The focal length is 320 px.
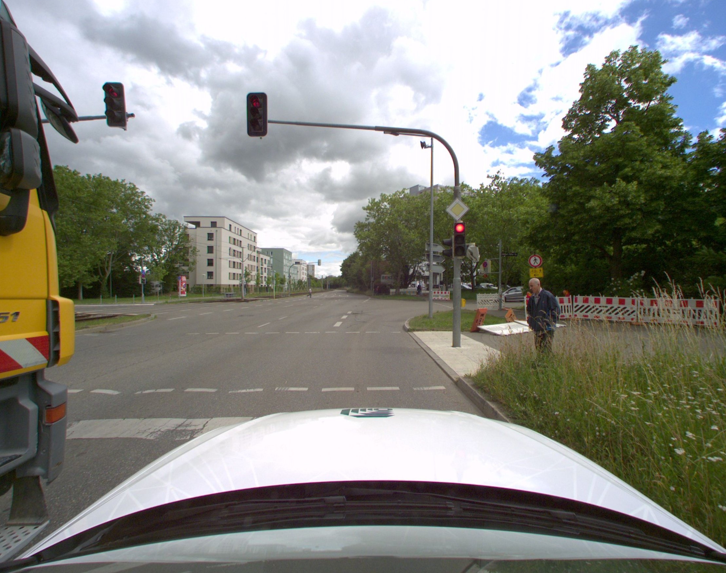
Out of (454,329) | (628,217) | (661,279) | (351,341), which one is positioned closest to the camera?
(351,341)

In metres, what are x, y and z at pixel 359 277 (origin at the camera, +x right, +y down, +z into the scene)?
(-0.80, -1.97, 74.57)

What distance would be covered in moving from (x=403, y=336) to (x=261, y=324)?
6.66 metres

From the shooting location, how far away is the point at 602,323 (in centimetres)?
348

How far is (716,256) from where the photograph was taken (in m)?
11.4

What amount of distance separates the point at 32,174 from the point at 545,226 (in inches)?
704

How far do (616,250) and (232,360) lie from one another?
687 inches

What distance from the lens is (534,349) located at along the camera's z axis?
4266 mm

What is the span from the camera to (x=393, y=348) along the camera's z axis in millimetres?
7957

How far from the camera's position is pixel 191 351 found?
786 cm

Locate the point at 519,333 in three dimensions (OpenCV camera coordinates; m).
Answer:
(2.37, 0.70, 4.82)

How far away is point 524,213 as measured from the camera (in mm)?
19335

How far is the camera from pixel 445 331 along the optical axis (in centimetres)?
1070

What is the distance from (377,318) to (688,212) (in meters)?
13.0

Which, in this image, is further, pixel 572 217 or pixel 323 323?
pixel 572 217

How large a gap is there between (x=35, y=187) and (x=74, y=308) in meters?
0.66

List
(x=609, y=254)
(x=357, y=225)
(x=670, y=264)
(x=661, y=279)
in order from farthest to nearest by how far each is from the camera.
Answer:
1. (x=357, y=225)
2. (x=609, y=254)
3. (x=661, y=279)
4. (x=670, y=264)

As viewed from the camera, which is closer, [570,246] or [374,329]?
[374,329]

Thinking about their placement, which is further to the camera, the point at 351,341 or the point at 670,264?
the point at 670,264

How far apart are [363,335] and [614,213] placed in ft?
35.4

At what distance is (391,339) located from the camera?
9.49 m

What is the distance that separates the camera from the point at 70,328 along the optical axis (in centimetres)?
176

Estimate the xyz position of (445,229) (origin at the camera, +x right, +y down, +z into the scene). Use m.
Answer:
(10.45, -7.16, 40.45)
